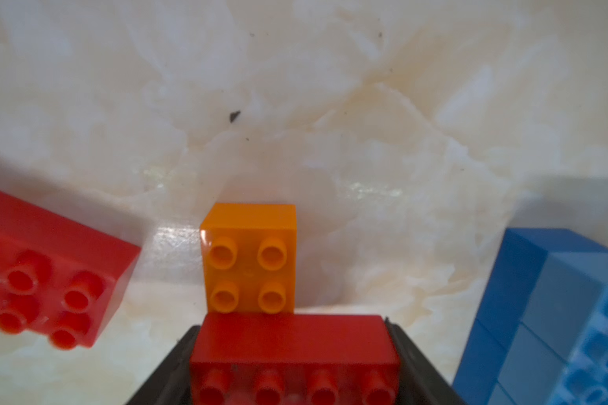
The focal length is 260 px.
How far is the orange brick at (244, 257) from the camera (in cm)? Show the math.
Physical size ≈ 2.9 cm
Edges: (202, 257), (295, 259)
Size in pixels = √((295 − 202)² + (259 − 257)²) = 93 px
Depth = focal length × physical size / size in pixels = 260 × 2.9 / 93 = 8.1 cm
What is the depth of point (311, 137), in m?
0.10
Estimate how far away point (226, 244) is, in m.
0.08
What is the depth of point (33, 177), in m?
0.09
